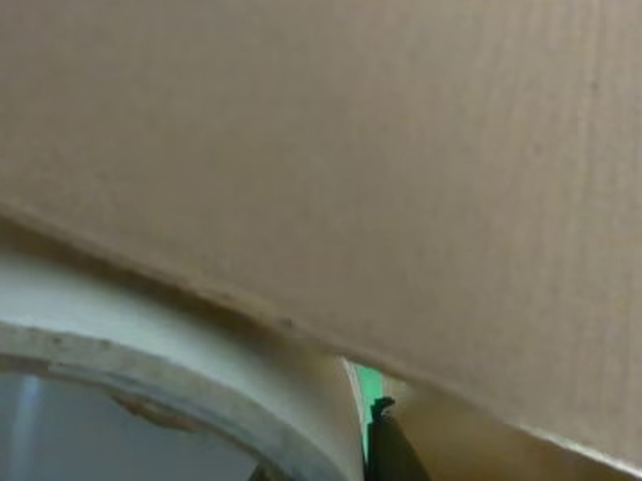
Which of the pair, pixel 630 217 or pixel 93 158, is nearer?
pixel 93 158

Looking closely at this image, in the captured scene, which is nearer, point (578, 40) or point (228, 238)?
point (228, 238)

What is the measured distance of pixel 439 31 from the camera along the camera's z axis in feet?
0.299

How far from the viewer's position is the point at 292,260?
0.221 feet

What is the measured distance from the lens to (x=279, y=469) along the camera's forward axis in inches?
2.81

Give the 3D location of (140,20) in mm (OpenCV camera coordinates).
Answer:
(-23, -28, 75)

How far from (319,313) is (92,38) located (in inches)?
1.74

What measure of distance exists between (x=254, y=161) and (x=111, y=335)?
0.085 ft

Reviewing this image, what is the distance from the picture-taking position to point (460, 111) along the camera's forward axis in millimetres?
85

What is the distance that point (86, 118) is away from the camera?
67mm

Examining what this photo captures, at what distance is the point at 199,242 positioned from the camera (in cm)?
6.4

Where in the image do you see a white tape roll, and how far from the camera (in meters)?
(45, 312), 0.064 meters

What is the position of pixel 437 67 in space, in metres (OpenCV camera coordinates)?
(0.018, -0.027, 0.088)

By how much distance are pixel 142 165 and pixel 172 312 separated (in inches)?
0.67

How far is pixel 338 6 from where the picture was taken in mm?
87

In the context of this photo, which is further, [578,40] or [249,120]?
[578,40]

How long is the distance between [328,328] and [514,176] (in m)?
0.039

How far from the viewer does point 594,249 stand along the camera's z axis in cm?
8.2
